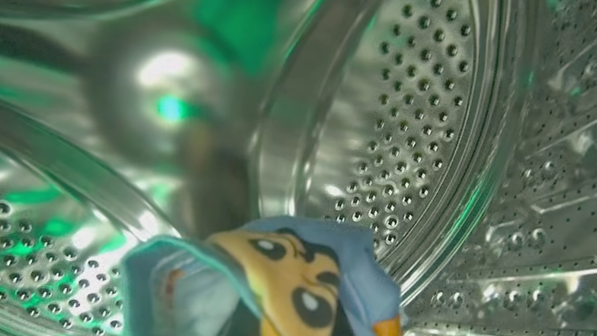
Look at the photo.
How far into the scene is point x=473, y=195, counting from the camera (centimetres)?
30.7 centimetres.
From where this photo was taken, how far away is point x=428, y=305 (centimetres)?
32.3 centimetres.
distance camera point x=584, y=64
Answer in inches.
9.4 inches.
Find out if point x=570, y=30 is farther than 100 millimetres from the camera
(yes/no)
Yes.
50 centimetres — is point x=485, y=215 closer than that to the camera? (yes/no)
Yes.
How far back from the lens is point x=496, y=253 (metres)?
0.287 metres.
